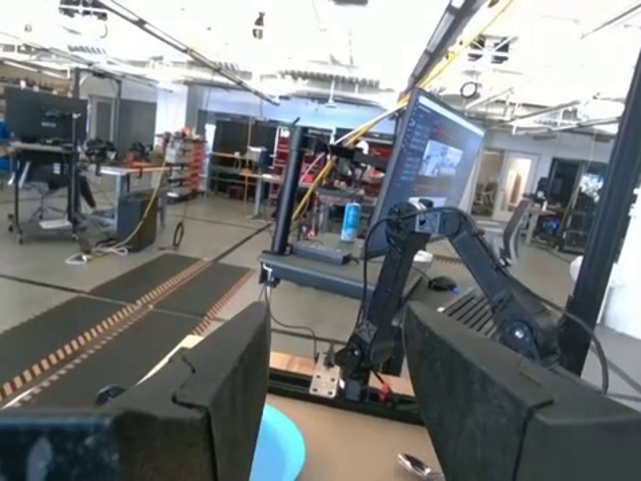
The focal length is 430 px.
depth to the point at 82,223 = 5.19 meters
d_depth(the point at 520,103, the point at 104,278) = 2.10 meters
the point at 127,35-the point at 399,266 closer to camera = the point at 399,266
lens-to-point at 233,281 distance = 4.44 meters
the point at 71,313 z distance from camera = 3.21 meters
